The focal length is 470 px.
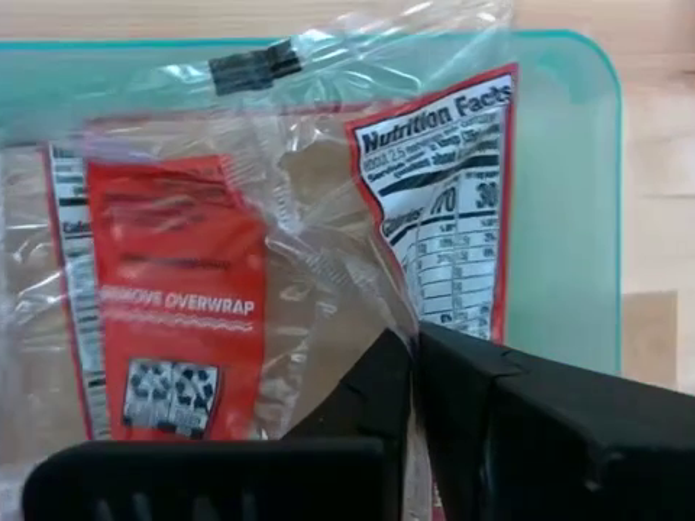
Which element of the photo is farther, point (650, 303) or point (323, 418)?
point (650, 303)

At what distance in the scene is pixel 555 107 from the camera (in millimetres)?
211

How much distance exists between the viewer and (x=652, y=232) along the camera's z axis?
0.227 meters

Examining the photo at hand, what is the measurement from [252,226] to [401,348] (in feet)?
0.331

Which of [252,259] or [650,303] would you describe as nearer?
[252,259]

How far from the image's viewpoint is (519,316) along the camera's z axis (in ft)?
0.699

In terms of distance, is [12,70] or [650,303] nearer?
[12,70]

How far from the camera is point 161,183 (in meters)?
0.172

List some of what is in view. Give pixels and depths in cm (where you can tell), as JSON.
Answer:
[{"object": "teal tray", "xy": [578, 217], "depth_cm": 21.7}, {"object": "clear-wrapped red popcorn bag", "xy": [275, 246]}]

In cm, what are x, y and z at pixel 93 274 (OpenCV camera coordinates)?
(-9.1, 0.5, 17.1)

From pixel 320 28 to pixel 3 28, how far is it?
4.47 inches

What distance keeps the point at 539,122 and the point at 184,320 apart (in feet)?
0.569

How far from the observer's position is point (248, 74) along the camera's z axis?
7.04 inches

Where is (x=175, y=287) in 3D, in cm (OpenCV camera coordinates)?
(-6.3, 1.0, 17.4)

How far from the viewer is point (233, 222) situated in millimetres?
175

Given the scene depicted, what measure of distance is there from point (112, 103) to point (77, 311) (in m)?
0.077

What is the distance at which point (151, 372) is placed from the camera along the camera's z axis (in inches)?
6.85

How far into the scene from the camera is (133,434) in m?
0.173
